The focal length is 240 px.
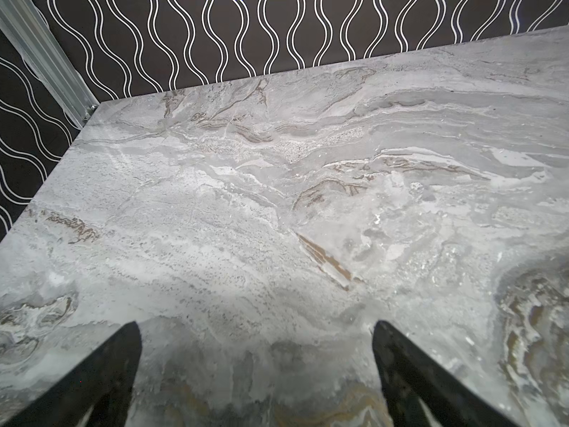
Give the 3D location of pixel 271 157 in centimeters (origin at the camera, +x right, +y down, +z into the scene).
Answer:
(-1.5, -5.5, 24.6)

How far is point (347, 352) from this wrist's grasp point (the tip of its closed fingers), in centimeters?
7.1

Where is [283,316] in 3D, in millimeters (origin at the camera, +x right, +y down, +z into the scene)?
(-1, 61, 155)

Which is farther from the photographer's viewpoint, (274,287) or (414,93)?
(414,93)

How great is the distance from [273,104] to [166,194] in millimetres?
174

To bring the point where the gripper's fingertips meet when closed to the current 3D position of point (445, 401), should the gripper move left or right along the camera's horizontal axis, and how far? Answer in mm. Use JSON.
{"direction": "right", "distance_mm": 51}

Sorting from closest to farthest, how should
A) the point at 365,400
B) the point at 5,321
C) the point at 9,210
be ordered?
1. the point at 365,400
2. the point at 5,321
3. the point at 9,210

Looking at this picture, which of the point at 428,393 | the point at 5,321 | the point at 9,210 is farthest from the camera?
the point at 9,210

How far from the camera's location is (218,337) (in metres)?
0.148

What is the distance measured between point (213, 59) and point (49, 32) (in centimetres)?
24.2

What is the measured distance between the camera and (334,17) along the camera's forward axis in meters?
0.356

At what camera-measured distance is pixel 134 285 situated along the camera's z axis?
0.170 m

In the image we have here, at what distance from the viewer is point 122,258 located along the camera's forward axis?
0.184 meters

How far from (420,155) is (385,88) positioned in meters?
0.121

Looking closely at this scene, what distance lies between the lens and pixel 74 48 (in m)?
0.331

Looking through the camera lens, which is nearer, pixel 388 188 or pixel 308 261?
pixel 308 261

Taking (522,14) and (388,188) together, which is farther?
(522,14)

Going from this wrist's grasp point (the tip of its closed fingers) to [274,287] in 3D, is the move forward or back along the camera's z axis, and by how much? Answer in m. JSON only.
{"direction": "forward", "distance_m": 0.071}

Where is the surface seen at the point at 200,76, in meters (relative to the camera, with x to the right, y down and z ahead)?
(-0.145, -0.219, 0.386)

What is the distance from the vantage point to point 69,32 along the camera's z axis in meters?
0.317

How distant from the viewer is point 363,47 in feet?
1.275

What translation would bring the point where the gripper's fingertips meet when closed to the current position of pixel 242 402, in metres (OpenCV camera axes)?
(-0.012, 0.047, 0.035)

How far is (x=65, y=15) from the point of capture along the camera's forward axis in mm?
303

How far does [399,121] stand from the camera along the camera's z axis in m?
0.266

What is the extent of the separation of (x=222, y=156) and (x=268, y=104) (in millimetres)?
104

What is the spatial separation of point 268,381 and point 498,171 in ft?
0.770
